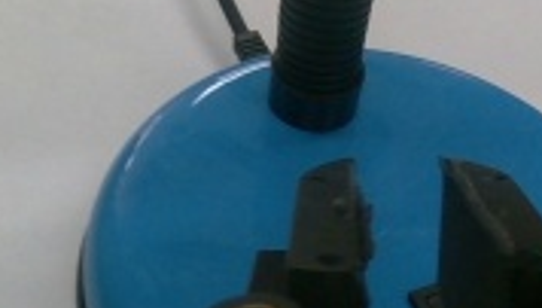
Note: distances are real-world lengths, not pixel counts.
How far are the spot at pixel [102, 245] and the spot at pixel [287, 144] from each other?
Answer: 52 mm.
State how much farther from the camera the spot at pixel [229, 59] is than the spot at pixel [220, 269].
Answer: 92 mm.
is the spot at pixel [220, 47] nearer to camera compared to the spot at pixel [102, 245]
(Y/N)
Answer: N.
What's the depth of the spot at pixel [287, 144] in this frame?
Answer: 170 mm.
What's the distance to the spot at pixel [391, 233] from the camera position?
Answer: 151 mm.
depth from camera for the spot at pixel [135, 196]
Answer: 156 mm.
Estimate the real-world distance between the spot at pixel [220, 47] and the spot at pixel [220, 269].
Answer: 116 mm.
